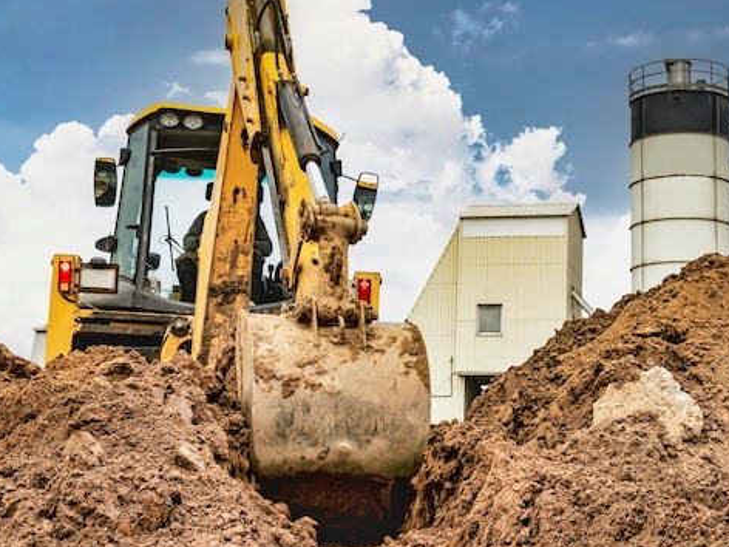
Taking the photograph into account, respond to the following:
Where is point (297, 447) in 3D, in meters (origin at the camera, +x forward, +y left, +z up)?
(5.03, 0.29, -0.76)

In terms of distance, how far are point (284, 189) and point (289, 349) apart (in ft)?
3.90

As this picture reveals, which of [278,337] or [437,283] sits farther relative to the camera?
[437,283]

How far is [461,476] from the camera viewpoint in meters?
5.39

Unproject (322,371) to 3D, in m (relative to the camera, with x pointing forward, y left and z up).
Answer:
(5.08, 0.19, -0.43)

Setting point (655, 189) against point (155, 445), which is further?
point (655, 189)

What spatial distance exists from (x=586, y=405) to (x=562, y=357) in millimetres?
1391

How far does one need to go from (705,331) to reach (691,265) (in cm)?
154

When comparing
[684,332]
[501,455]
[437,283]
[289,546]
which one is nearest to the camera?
[289,546]

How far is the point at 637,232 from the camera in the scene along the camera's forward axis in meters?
22.3

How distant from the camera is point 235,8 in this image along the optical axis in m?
7.37

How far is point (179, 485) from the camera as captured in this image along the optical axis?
4.41 meters

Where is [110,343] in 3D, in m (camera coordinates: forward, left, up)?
(7.69, 1.70, -0.47)

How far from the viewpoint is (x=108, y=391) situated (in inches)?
196

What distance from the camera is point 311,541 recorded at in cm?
469

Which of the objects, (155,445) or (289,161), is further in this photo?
(289,161)

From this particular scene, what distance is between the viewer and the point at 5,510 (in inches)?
169

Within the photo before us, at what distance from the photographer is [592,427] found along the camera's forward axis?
18.1 feet

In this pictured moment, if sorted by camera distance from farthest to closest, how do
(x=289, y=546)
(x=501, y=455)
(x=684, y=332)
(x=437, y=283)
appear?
(x=437, y=283) → (x=684, y=332) → (x=501, y=455) → (x=289, y=546)

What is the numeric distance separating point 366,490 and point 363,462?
0.88 feet

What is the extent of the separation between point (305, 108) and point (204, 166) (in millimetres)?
2333

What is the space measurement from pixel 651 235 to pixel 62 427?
18.6 metres

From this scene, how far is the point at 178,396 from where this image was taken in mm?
5204
